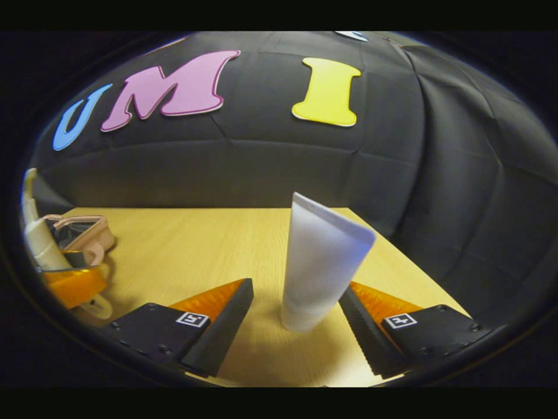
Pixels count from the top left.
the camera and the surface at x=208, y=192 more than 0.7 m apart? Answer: no
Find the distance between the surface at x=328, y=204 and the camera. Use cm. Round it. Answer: The depth is 50 cm.
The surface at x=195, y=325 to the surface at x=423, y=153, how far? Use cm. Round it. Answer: Roughly 71 cm in a straight line.
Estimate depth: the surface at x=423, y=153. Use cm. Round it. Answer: That's 41 cm.
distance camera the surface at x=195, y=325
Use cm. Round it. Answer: Roughly 6 cm.
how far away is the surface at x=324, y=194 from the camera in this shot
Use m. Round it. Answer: 0.47 m, roughly.
